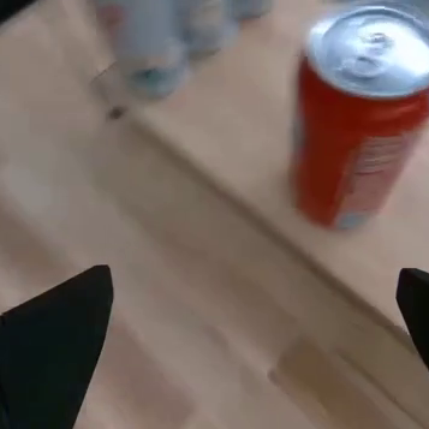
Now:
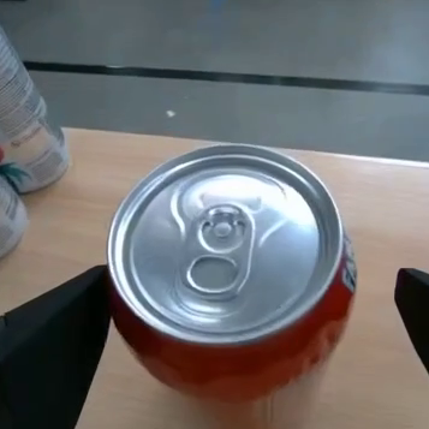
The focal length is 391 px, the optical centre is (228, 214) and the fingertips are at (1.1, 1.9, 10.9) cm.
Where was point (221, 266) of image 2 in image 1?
[368, 64]
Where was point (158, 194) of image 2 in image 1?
[352, 17]
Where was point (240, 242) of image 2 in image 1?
[384, 55]
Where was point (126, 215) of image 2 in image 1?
[334, 18]
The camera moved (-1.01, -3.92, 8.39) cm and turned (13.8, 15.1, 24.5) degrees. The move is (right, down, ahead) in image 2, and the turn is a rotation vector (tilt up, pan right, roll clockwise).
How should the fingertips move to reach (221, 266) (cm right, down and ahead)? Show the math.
In image 1: (368, 64)
Lens distortion: small
Without the rotation = (368, 64) rotated by (-13.8, -15.1, -24.5) degrees = (209, 147)
Shift in y = 147 - 266 = -119 px
Pixels from centre = 147 - 214 = -67 px
Depth = (focal length × move down - pixels from centre × move ahead) / shift = (391 × (-3.92) - (-67) × 8.39) / (-119) = (-1532.72 - (-562.13)) / (-119) = -970.59 / (-119) = 8.2 cm
Right of the camera = (x - centre x) × depth / focal length = (221 - 228) × 8.2 / 391 = -0.1 cm
Down from the camera = (y - centre y) × depth / focal length = (266 - 214) × 8.2 / 391 = 1.1 cm
From the fingertips = (right, down, depth) - fingertips = (-0.1, 1.1, 8.2) - (1.1, 1.9, 10.9) = (-1.2, -0.8, -2.7) cm
Would the fingertips close on that exact spot? maybe
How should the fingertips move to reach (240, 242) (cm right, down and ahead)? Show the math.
In image 1: (384, 55)
Lens distortion: small
Without the rotation = (384, 55) rotated by (-13.8, -15.1, -24.5) degrees = (218, 136)
Shift in y = 136 - 242 = -106 px
Pixels from centre = 136 - 214 = -78 px
Depth = (focal length × move down - pixels from centre × move ahead) / shift = (391 × (-3.92) - (-78) × 8.39) / (-106) = (-1532.72 - (-654.42)) / (-106) = -878.3 / (-106) = 8.3 cm
Right of the camera = (x - centre x) × depth / focal length = (240 - 228) × 8.3 / 391 = 0.3 cm
Down from the camera = (y - centre y) × depth / focal length = (242 - 214) × 8.3 / 391 = 0.6 cm
From the fingertips = (right, down, depth) - fingertips = (0.3, 0.6, 8.3) - (1.1, 1.9, 10.9) = (-0.8, -1.3, -2.6) cm
Would the fingertips close on that exact spot? no
